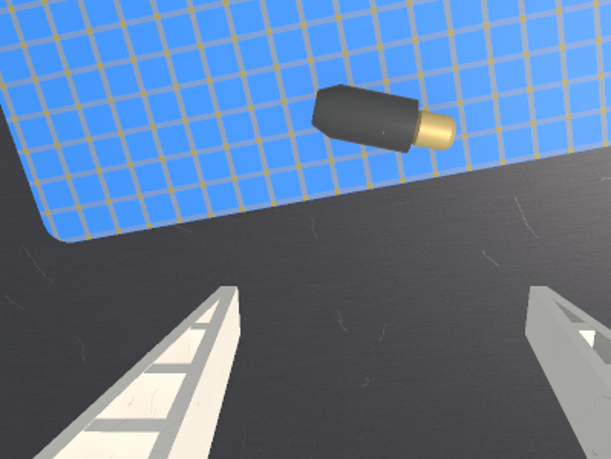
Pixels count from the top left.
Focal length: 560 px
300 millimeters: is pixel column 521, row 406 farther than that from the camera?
No

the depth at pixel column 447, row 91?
189 millimeters

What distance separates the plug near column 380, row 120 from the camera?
176 millimeters

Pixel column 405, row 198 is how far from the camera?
204 millimeters

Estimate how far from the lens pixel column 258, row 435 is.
247 millimeters

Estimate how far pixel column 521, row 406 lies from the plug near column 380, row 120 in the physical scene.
137 millimeters

